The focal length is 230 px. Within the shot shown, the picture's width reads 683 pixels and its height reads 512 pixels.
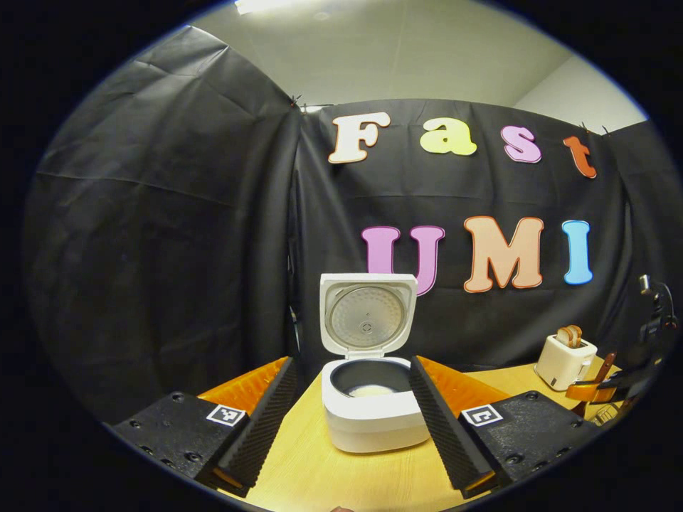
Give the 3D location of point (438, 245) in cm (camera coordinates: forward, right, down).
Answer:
(78.9, 36.0, -4.5)

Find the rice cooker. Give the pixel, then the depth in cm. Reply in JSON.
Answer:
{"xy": [373, 413], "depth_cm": 30.7}

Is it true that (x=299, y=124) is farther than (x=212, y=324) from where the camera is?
Yes

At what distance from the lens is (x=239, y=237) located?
63.8 cm

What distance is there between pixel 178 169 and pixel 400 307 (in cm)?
65.6

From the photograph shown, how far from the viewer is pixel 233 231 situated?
0.612m

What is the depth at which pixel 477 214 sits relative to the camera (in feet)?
2.431

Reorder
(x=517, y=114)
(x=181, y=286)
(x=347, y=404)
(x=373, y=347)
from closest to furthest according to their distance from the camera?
1. (x=347, y=404)
2. (x=181, y=286)
3. (x=373, y=347)
4. (x=517, y=114)

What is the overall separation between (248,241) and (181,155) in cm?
39.2

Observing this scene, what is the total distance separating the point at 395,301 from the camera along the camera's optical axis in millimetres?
520

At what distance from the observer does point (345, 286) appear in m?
0.506

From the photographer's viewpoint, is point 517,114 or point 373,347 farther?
point 517,114

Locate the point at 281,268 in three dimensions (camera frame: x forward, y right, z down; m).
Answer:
(0.822, -0.224, 0.052)

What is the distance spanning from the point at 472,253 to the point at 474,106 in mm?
865

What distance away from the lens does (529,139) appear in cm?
66.5

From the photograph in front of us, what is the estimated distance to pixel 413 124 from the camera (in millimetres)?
840

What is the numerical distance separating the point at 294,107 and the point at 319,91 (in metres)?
0.287

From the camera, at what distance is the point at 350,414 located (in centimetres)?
30.3
